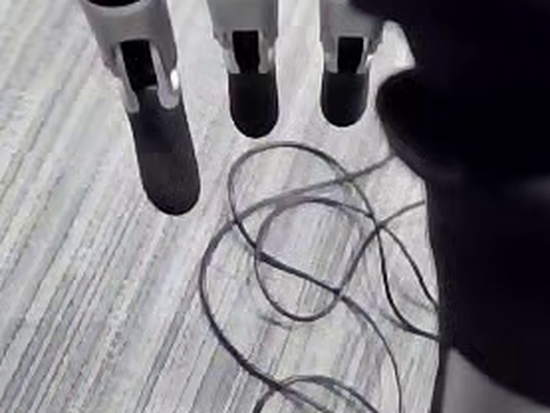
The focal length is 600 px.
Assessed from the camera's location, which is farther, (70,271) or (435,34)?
(70,271)

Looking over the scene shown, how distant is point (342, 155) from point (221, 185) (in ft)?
0.53

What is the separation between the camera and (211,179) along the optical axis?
663 millimetres

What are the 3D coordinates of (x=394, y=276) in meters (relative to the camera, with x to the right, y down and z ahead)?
(0.149, 0.089, 0.746)

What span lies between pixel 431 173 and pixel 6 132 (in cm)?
60.0

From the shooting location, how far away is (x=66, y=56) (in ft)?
2.05

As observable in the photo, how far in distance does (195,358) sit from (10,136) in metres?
0.28

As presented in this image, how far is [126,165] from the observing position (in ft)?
2.06

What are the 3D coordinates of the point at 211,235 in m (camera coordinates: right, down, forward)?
(-0.069, 0.032, 0.656)

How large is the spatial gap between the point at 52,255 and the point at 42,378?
0.11m

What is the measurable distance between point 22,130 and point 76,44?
0.341ft

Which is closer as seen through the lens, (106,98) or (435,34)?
(435,34)

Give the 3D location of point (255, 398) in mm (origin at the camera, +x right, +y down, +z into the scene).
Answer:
(-22, 209, 657)

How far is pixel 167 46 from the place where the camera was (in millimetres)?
133

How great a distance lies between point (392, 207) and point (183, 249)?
10.71 inches

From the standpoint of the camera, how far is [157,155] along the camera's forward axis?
15.3 cm

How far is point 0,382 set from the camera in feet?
1.84

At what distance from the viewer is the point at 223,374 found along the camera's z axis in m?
0.64

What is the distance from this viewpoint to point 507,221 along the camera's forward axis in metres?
0.06

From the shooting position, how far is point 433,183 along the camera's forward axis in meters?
0.07
